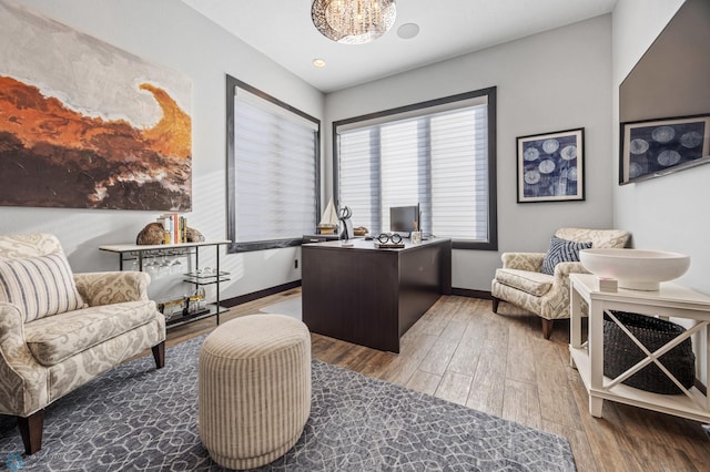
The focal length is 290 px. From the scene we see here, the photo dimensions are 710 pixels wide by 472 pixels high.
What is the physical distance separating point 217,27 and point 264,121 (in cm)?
101

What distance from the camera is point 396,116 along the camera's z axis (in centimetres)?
410

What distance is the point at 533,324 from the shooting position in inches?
104

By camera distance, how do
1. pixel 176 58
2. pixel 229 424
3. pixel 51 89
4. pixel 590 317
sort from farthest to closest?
pixel 176 58
pixel 51 89
pixel 590 317
pixel 229 424

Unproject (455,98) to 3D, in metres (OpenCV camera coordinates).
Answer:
(1.25, -1.72, 3.65)

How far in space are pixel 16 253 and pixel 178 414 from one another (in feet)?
4.18

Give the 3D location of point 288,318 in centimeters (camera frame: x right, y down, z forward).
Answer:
(-32, 40, 142)

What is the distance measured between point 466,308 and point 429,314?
476 millimetres

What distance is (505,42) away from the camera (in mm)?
3369

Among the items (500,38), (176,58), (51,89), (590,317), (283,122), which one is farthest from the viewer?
(283,122)

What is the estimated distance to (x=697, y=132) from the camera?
4.50 feet

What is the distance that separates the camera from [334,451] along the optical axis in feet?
3.89

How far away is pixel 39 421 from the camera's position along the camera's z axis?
3.98ft

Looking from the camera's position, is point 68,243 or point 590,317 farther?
point 68,243

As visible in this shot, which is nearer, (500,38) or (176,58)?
(176,58)

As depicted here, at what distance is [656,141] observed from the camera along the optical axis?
1.78 meters

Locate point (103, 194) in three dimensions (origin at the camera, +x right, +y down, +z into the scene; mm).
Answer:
(-1917, -317, 2234)

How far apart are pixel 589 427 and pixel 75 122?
11.6ft

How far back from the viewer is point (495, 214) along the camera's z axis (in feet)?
11.3

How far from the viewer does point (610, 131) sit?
288 centimetres

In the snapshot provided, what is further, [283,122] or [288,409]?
[283,122]

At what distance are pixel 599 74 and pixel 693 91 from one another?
6.46 ft

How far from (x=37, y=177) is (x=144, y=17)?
5.22ft
